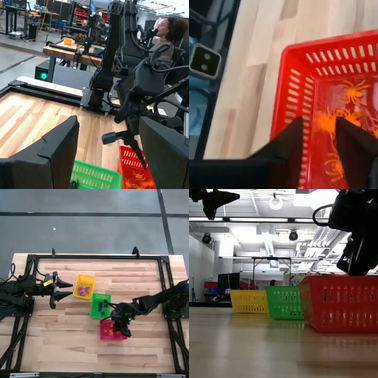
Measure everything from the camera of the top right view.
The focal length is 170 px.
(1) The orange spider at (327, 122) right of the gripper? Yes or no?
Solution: yes
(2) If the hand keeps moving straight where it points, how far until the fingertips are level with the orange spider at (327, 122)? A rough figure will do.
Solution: I'd say 6 cm.
